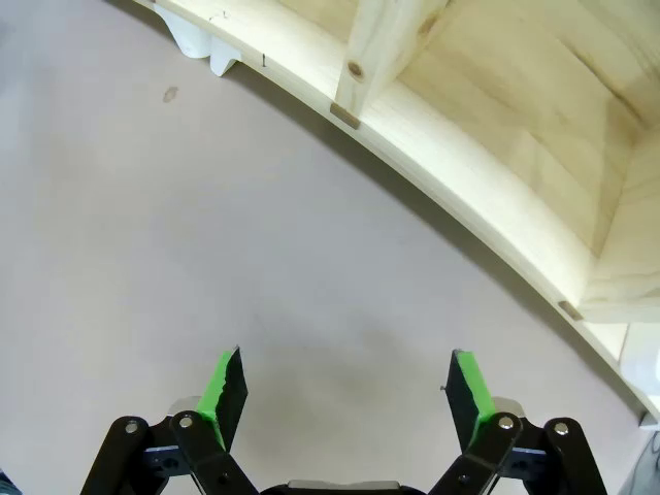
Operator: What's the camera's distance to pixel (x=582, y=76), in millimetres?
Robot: Somewhere near 228 millimetres.
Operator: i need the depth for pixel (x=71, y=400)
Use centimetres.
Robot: About 21.8 centimetres.
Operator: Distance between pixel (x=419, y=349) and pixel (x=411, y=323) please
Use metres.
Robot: Approximately 0.020 metres.
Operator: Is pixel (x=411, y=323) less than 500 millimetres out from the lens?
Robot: yes
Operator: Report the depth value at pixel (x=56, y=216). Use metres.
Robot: It's roughly 0.238 metres from the lens.
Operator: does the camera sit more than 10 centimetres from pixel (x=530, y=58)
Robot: yes
